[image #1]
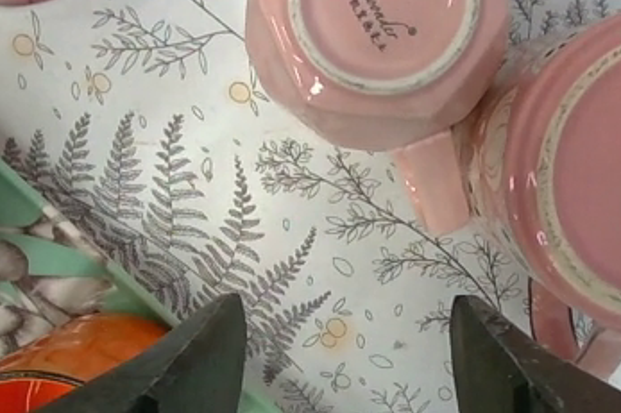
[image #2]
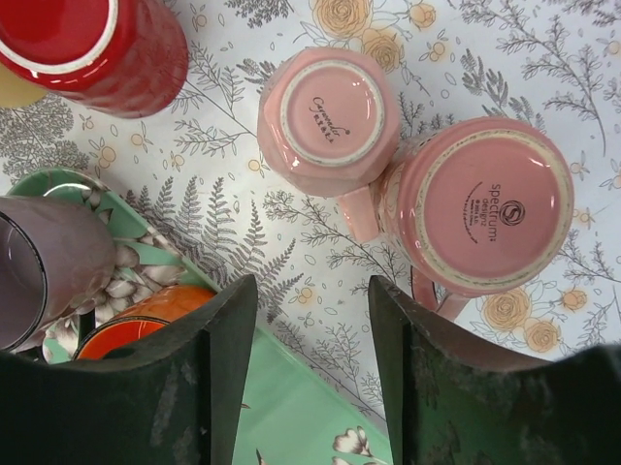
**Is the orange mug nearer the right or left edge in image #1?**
Left

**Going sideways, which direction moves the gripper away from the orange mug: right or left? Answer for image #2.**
Right

